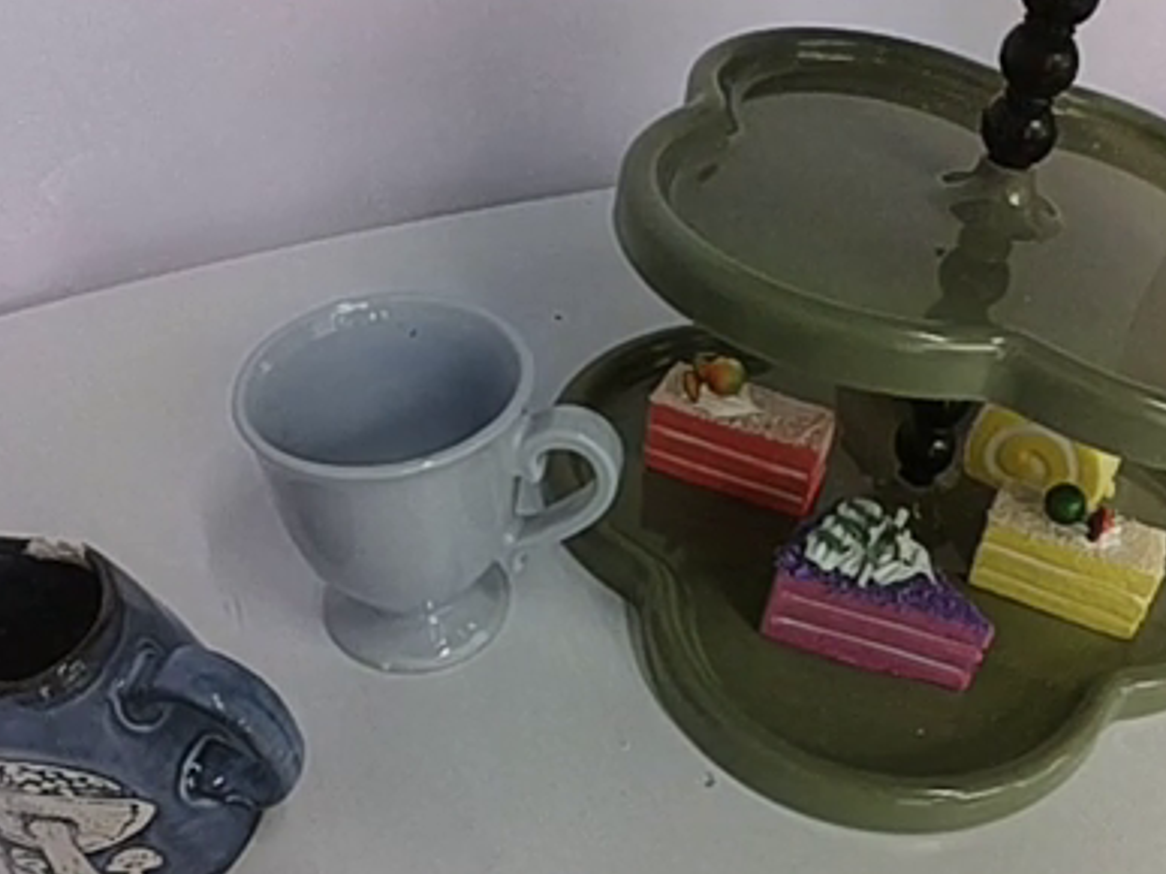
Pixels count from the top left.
If something is placed just right of the small blue cup at x=79, y=727 in the picture, is it on the side of the small blue cup at x=79, y=727 that faces the red cake at x=742, y=432? Answer: yes
Sweeping the white cup at x=396, y=471 away from the small blue cup at x=79, y=727 means moving it which way in the image, left or right? Answer: right
In a frame centered on the yellow cake at x=1068, y=553 with image x pointing right, is the x coordinate of the white cup at x=396, y=471 positive or negative? Answer: negative
Imagine walking toward the camera from a point far beyond both objects along its line of sight. Which would you reach second, the red cake at x=742, y=432 or the small blue cup at x=79, y=727? Answer: the small blue cup
If the yellow cake at x=1068, y=553 had been mistakenly moved to exactly where the purple-pink cake at x=878, y=592 is, which way would it need to go back in the image, left or right? Answer: right
